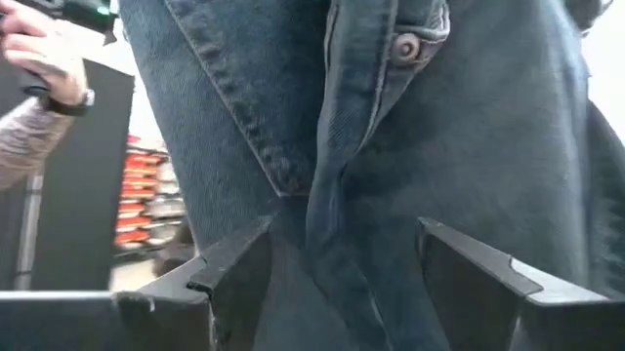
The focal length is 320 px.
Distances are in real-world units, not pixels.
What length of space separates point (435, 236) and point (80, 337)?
7.8 centimetres

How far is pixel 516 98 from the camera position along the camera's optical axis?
142 mm

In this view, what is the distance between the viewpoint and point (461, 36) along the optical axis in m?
0.14

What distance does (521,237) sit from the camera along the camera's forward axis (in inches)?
5.41

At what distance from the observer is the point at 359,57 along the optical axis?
4.32 inches

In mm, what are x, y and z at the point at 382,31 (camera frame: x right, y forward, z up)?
(24, 107, 50)

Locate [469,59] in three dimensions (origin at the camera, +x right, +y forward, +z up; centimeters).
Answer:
(7.0, 14.0, 5.2)

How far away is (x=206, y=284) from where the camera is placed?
0.213 ft

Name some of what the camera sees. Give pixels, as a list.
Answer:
- button (405, 45)

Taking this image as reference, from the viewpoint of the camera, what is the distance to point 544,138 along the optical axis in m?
0.14

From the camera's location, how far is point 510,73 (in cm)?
14.2

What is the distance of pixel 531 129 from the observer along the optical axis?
0.14 metres
